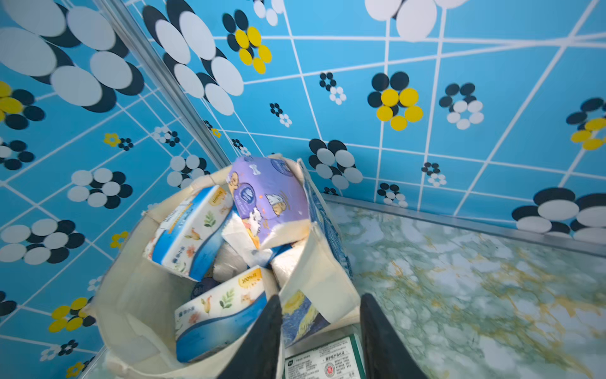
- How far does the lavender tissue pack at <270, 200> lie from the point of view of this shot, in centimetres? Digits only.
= 30
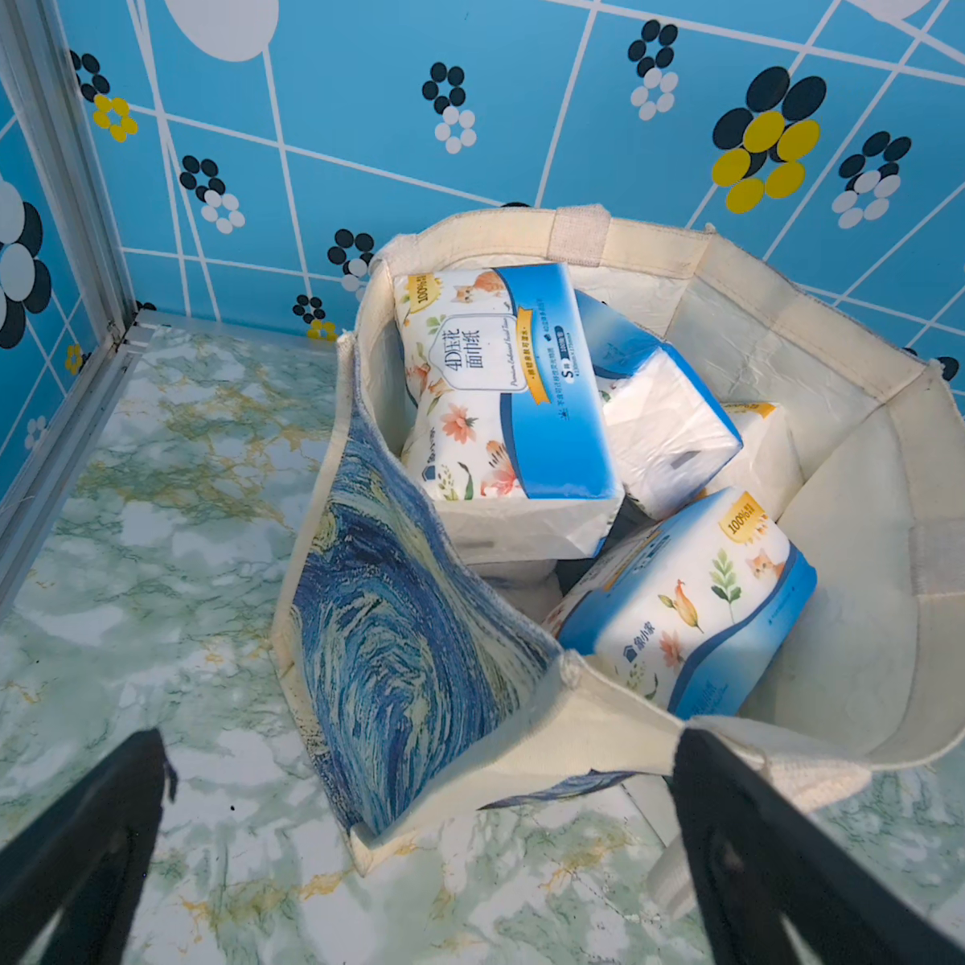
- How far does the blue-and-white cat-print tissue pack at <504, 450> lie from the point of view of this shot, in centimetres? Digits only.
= 22
